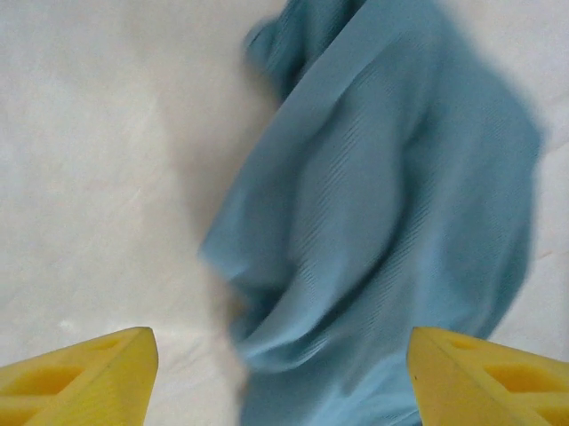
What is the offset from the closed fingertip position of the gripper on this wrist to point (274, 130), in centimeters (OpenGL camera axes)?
(-0.3, 7.3, -6.5)

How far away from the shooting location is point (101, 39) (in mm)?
175

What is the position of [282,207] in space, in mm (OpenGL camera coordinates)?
(1, 3, -171)

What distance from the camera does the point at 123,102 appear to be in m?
0.182

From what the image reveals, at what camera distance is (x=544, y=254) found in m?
0.263

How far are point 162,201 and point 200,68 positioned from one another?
7.5 cm

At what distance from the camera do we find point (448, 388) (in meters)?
0.073

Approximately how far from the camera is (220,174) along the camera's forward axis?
0.198 metres

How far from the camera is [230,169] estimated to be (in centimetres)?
19.9

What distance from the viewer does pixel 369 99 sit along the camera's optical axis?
0.157 metres

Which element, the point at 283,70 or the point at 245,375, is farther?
the point at 245,375

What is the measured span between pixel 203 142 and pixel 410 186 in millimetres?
113

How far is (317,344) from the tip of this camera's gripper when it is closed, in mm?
100

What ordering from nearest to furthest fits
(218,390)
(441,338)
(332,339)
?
(441,338) < (332,339) < (218,390)

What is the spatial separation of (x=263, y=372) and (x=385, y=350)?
7.6cm

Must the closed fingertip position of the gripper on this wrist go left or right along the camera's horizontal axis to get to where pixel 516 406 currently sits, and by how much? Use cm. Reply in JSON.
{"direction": "right", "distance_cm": 3.7}

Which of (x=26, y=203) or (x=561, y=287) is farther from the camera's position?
(x=561, y=287)

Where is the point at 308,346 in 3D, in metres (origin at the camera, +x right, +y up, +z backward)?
(0.016, -0.071, -0.187)

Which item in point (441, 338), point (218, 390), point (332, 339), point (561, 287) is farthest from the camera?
point (561, 287)

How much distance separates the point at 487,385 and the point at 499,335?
24.7 centimetres

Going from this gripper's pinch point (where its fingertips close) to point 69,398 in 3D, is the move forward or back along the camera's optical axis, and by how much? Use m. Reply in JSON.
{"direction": "back", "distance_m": 0.034}

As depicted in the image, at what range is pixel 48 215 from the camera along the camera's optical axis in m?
0.181

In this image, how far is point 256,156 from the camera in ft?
0.529

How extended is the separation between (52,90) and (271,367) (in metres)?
0.187

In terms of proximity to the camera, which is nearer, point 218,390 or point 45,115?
point 45,115

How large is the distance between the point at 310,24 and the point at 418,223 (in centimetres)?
11.5

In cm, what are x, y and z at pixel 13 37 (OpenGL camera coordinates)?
(-12.8, 8.5, -16.7)
